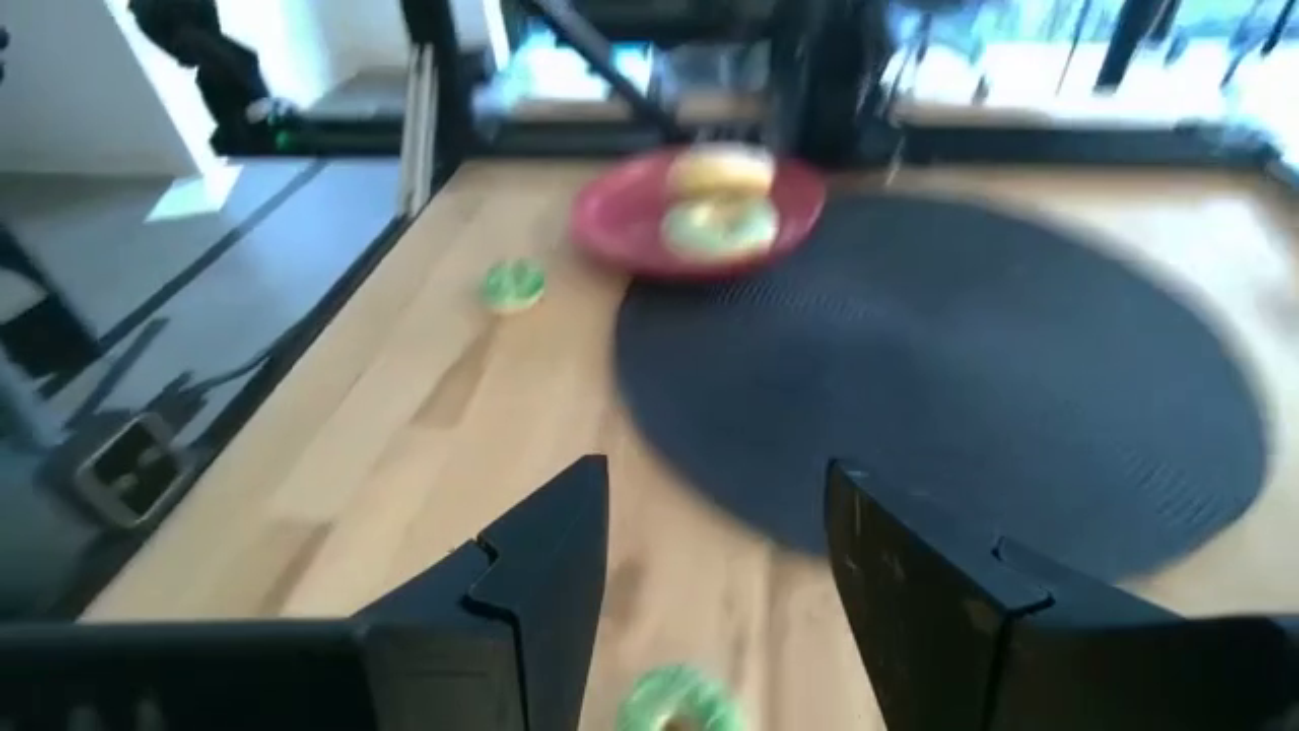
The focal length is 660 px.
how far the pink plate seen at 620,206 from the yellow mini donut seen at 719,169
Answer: 9.4 cm
